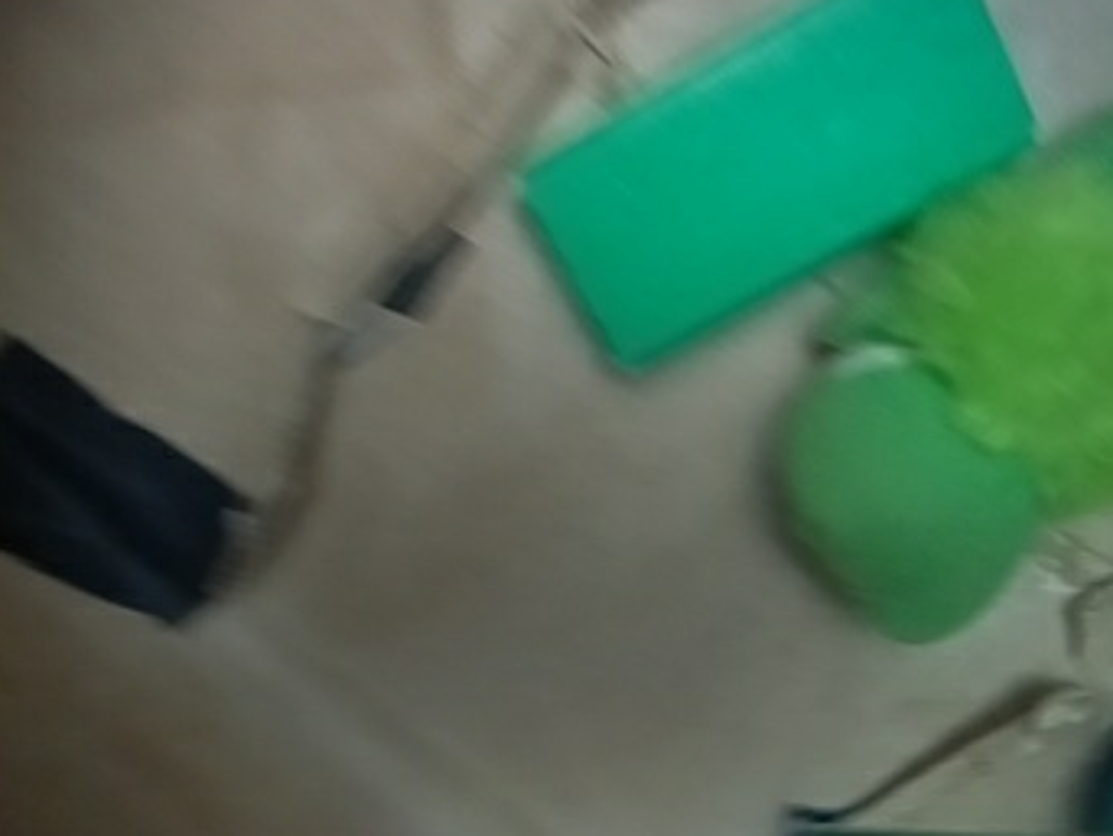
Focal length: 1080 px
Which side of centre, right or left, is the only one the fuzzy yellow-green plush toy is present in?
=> Right.
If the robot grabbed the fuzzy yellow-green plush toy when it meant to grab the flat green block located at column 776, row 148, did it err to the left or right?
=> Right.
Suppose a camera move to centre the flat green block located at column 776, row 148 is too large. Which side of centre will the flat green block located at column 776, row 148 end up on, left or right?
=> Left.
